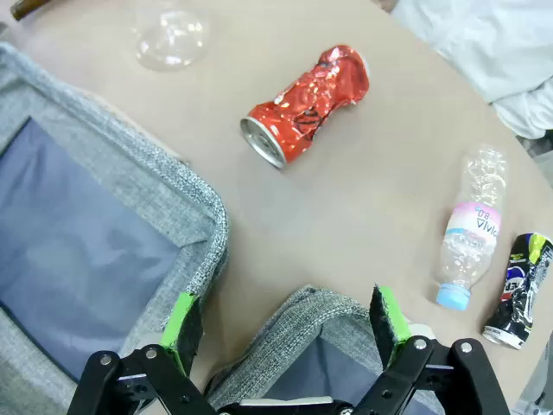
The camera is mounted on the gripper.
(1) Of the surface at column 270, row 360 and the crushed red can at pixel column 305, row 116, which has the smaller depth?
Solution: Looks like the surface at column 270, row 360.
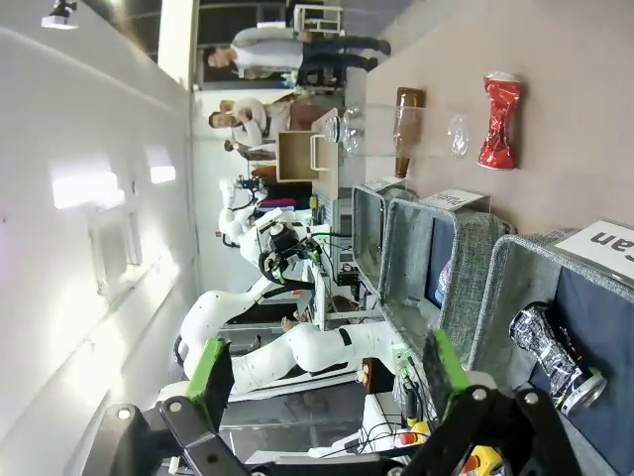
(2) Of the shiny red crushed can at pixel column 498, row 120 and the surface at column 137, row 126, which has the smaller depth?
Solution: Looks like the shiny red crushed can at pixel column 498, row 120.
